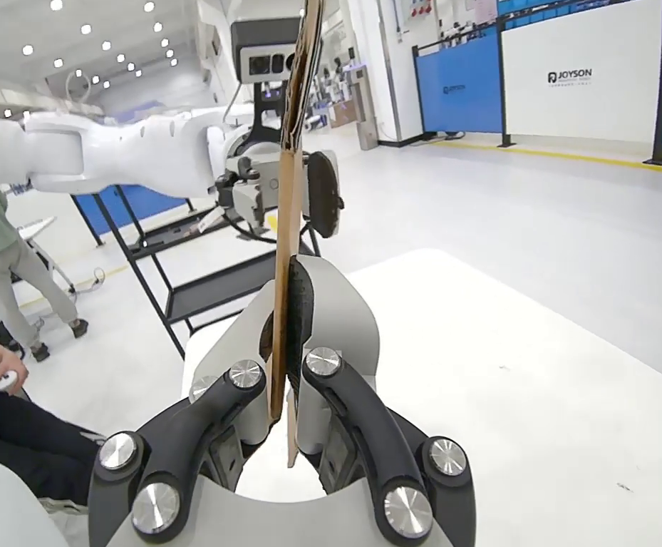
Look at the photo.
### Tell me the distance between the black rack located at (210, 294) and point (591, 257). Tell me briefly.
~1.86 meters

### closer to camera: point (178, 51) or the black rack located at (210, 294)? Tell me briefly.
The nearer one is the black rack located at (210, 294).

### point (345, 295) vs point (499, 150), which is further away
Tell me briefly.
Point (499, 150).

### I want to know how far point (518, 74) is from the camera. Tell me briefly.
That's 3.09 meters.

